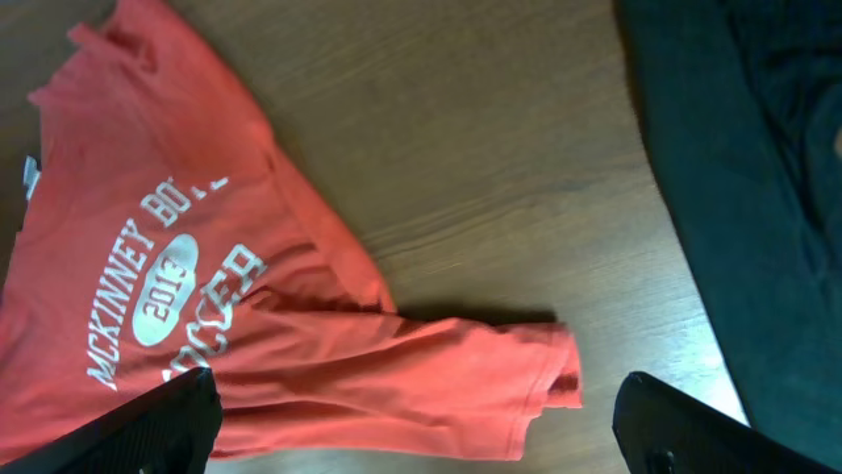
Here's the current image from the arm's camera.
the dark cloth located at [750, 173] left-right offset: Right: 276 mm.
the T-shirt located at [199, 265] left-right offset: Left: 229 mm.
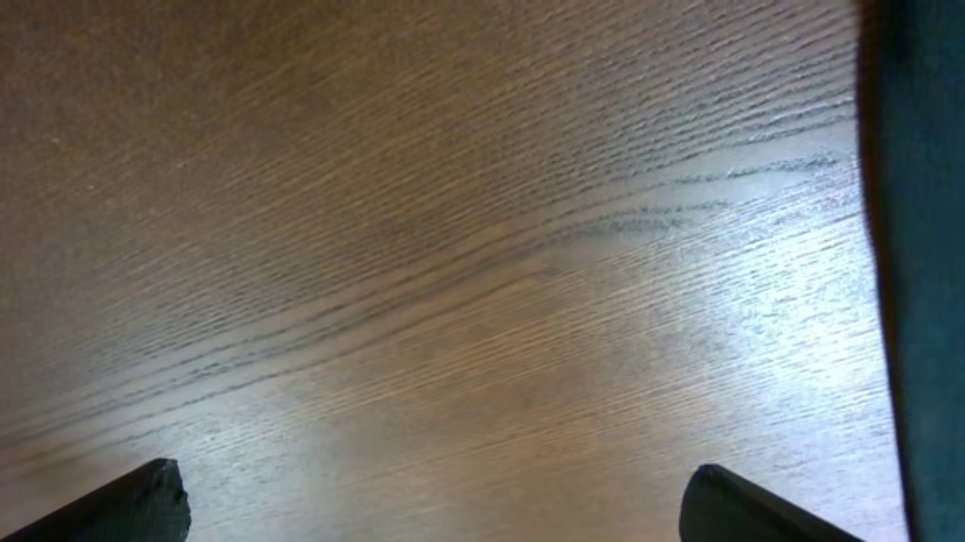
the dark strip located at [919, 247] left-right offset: Right: 168 mm.
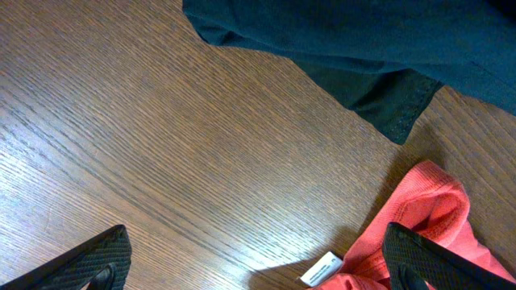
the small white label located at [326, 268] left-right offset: Right: 54 mm.
